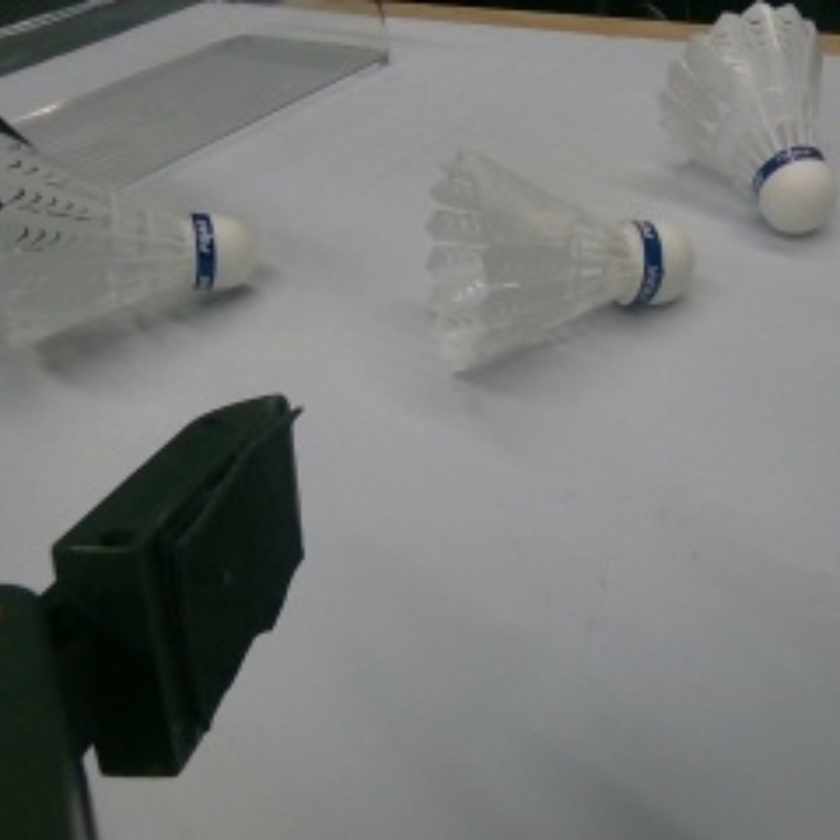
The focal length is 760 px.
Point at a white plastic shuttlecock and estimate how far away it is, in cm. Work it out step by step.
Position in the image: (736, 96)
Edge pixels: (669, 131), (812, 115)
Size in pixels = √((812 - 669)² + (131 - 115)²) = 144 px
Real size ≈ 5.2 cm
Depth = focal length · real size / size in pixels = 760 · 5.2 / 144 = 27.4 cm
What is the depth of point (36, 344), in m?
0.263
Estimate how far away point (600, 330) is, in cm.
23.7
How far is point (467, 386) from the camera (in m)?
0.223
